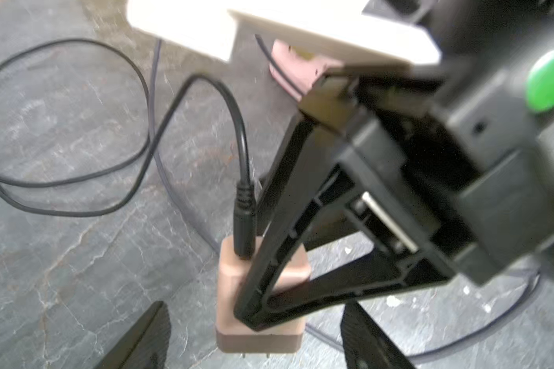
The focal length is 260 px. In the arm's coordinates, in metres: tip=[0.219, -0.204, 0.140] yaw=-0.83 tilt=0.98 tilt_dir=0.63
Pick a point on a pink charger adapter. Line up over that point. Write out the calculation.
Pink charger adapter: pixel (227, 301)
Spot straight below the gripper: (247, 315)
Gap right in the picture ~ -0.007 m
Gap up in the picture ~ 0.005 m
Picture right, in the arm's axes = (cos(yaw), sin(yaw)) = (cos(-0.83), sin(-0.83)) = (0.675, -0.738)
Picture up, in the arm's axes = (-sin(yaw), cos(yaw)) = (0.738, 0.675)
Move = gap right * picture right + gap up * picture up = -0.007 * (0.675, -0.738) + 0.005 * (0.738, 0.675) = (-0.001, 0.009) m
Goal = tip + move = (0.219, -0.204) + (-0.001, 0.009) = (0.218, -0.195) m
Distance to move = sqrt((-0.001)**2 + 0.009**2) = 0.009 m
Already lined up (within 0.02 m)? 0.009 < 0.02, so yes
